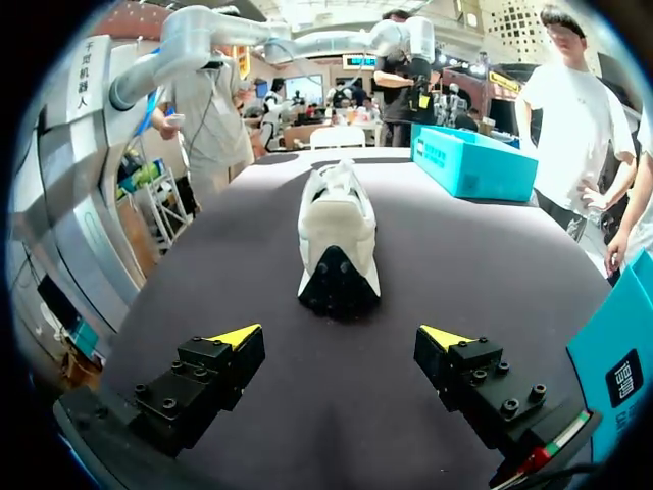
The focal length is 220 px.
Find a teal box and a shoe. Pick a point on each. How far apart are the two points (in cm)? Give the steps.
Teal box: pixel (474, 165), depth ~ 40.2 cm
Shoe: pixel (339, 286), depth ~ 20.8 cm
Offset across the image ~ 39.2 cm
Depth offset = 40.2 - 20.8 = 19.4 cm
Straight-line distance = sqrt(offset across the image**2 + depth offset**2) = sqrt(39.2**2 + 19.4**2) = 43.7 cm
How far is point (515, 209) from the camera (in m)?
0.414
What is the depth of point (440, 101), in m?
3.787
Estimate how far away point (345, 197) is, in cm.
18.7
